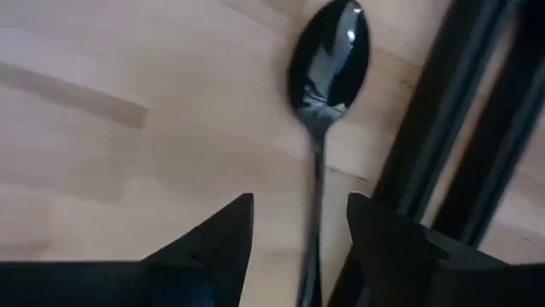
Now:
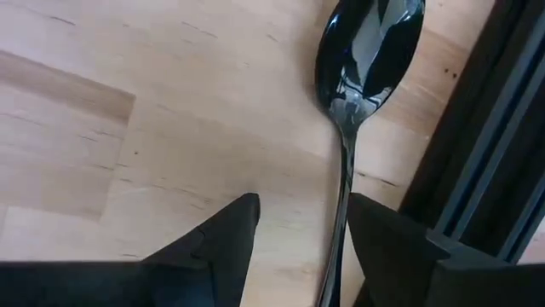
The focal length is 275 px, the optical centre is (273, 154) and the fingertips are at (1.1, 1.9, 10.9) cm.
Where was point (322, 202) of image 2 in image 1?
[301, 196]
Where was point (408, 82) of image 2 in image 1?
[370, 91]
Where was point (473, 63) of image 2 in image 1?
[425, 76]
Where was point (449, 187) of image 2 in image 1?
[409, 179]
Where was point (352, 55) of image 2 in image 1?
[310, 77]
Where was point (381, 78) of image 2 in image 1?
[340, 92]
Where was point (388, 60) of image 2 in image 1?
[347, 77]
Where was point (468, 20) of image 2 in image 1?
[417, 43]
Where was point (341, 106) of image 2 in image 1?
[308, 113]
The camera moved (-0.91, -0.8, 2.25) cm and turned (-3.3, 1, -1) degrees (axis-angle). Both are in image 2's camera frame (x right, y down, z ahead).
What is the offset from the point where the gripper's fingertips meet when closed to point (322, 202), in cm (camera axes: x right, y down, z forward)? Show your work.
Same point in image 1: (301, 196)
Lens distortion: small
Corrected for the turn = (301, 196) rotated by (3.3, -1, 1) degrees = (295, 180)
Disparity in x = 295 - 322 = -27 px
Pixels from centre = 295 - 273 = 22 px
Depth = (focal length * move right - pixels from centre * move ahead) / disparity = (275 * (-0.91) - 22 * 2.25) / (-27) = (-250.25 - 49.5) / (-27) = -299.75 / (-27) = 11.1 cm
Right of the camera = (x - centre x) * depth / focal length = (322 - 273) * 11.1 / 275 = 2.0 cm
Down from the camera = (y - centre y) * depth / focal length = (202 - 154) * 11.1 / 275 = 1.9 cm
Offset = (right, down, depth) - fingertips = (2.0, 1.9, 11.1) - (1.1, 1.9, 10.9) = (0.9, 0.0, 0.2) cm
Between the fingers? yes
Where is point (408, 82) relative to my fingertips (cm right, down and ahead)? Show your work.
Same point in image 1: (370, 91)
Lens distortion: small
Corrected for the turn = (370, 91) rotated by (3.3, -1, 1) degrees = (367, 76)
Disparity in x = 367 - 408 = -41 px
Pixels from centre = 367 - 273 = 94 px
Depth = (focal length * move right - pixels from centre * move ahead) / disparity = (275 * (-0.91) - 94 * 2.25) / (-41) = (-250.25 - 211.5) / (-41) = -461.75 / (-41) = 11.3 cm
Right of the camera = (x - centre x) * depth / focal length = (408 - 273) * 11.3 / 275 = 5.5 cm
Down from the camera = (y - centre y) * depth / focal length = (82 - 154) * 11.3 / 275 = -3.0 cm
Offset = (right, down, depth) - fingertips = (5.5, -3.0, 11.3) - (1.1, 1.9, 10.9) = (4.4, -4.9, 0.4) cm
Between the fingers? no
